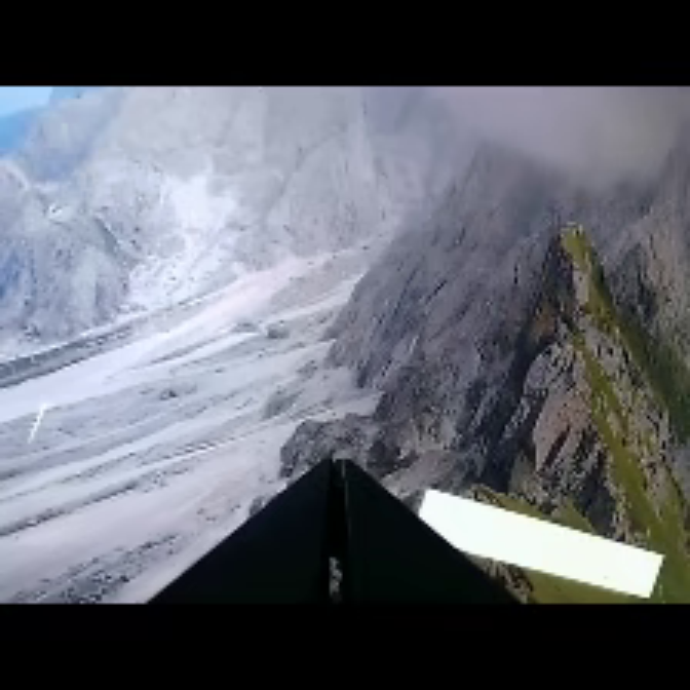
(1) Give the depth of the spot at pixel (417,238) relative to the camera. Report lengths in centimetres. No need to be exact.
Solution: 51 cm
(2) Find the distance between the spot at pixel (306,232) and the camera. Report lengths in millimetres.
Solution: 479 mm
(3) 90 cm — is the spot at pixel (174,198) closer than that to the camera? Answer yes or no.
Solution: Yes
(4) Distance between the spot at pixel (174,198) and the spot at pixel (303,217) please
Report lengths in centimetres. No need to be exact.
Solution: 8 cm
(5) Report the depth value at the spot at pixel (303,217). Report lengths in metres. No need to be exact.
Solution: 0.48 m
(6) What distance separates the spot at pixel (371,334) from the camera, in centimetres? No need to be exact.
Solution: 50 cm
